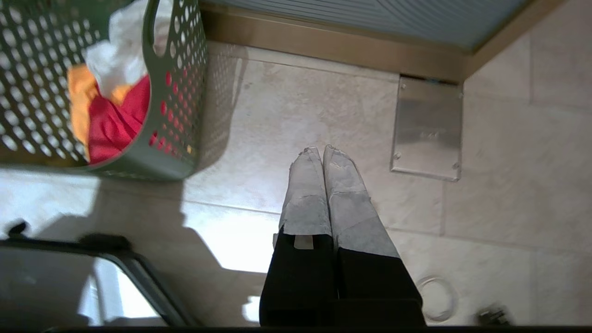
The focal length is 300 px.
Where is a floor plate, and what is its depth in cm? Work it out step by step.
Location: (428, 129)
Edge pixels: (423, 176), (435, 82)
Size in the image = √((435 − 423)² + (176 − 82)²) = 95 px
Physical size ≈ 23.1 cm
Distance = focal length × physical size ÷ size in the image = 300 × 23.1 ÷ 95 = 72.9 cm
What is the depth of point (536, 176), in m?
0.719
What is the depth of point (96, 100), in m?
0.538
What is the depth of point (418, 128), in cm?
69.6
